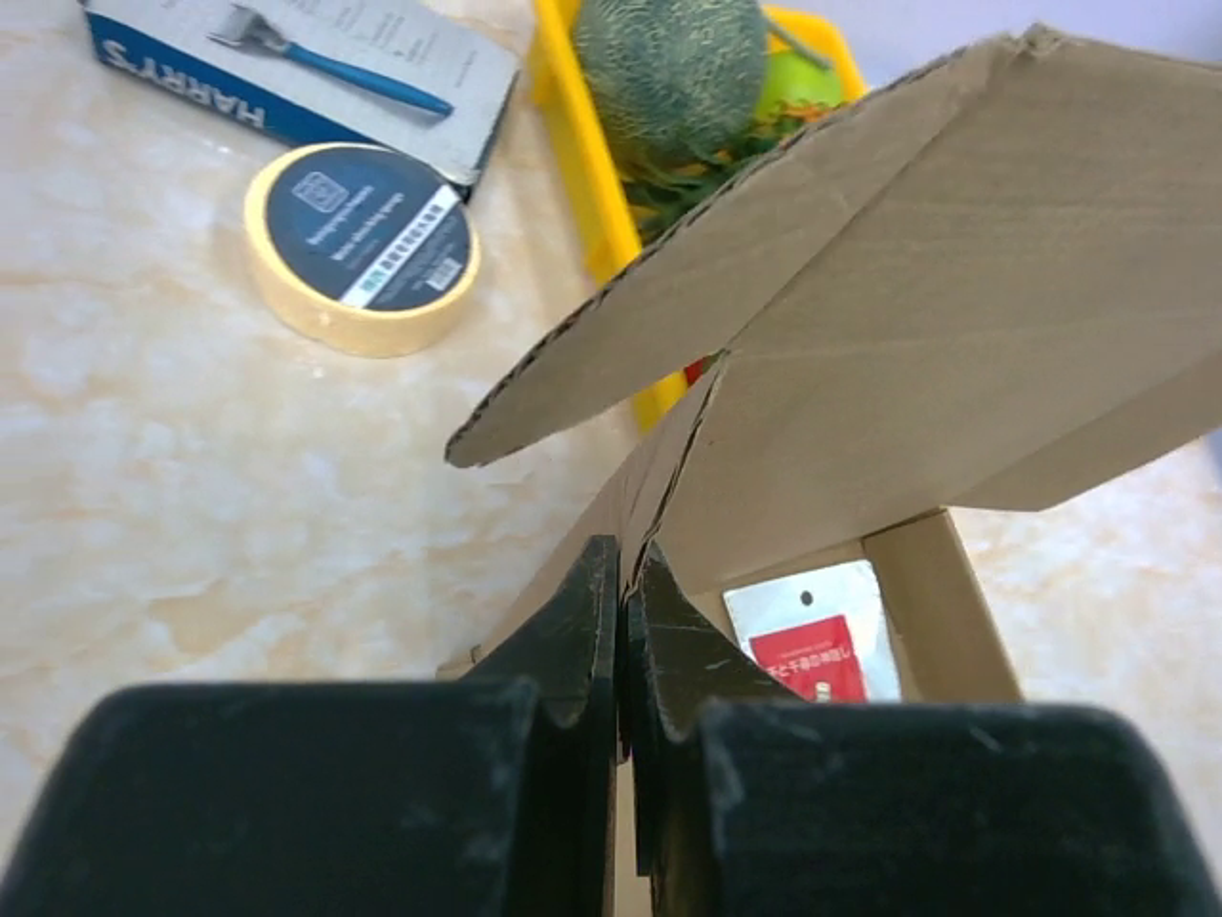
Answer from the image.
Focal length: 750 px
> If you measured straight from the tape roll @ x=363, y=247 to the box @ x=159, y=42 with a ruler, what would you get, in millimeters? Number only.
142
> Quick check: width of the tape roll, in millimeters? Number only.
104
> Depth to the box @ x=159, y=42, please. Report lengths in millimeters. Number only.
353
